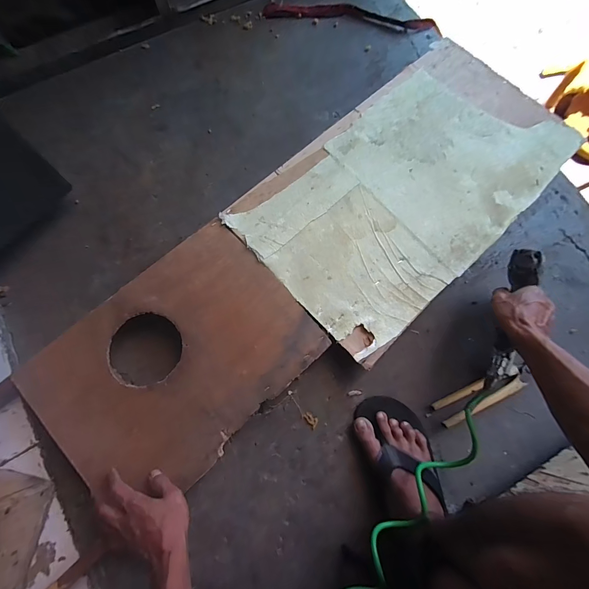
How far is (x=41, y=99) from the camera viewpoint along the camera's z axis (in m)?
0.723

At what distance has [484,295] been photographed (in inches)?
25.31

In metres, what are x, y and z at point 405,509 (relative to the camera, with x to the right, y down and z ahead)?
(0.170, 0.329, 0.500)

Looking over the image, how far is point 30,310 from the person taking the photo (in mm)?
596

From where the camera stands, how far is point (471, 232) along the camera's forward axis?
2.058ft

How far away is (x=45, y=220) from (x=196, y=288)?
0.368 m

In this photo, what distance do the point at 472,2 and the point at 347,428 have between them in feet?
4.533

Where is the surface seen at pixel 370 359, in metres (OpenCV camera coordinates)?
(0.131, 0.110, 0.552)

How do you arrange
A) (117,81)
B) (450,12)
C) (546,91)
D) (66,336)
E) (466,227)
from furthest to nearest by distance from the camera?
1. (450,12)
2. (546,91)
3. (117,81)
4. (466,227)
5. (66,336)

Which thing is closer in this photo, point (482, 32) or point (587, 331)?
point (587, 331)

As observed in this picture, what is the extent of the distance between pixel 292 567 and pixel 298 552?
0.074ft

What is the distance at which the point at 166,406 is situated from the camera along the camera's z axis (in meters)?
0.525

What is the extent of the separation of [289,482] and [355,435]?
140 mm

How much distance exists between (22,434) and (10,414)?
0.040 metres

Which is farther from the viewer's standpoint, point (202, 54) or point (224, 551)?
point (202, 54)

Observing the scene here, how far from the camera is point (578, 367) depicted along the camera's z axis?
40.1 cm

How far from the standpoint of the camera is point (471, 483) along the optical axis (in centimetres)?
57.1

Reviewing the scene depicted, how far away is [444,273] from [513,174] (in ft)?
0.915

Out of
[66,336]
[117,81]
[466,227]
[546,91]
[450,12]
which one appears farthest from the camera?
[450,12]

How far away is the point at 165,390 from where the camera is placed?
0.531 meters

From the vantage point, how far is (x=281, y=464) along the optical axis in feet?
1.848

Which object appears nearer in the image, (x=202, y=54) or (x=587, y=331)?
(x=587, y=331)

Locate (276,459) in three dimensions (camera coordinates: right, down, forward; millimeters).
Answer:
(-32, 288, 565)
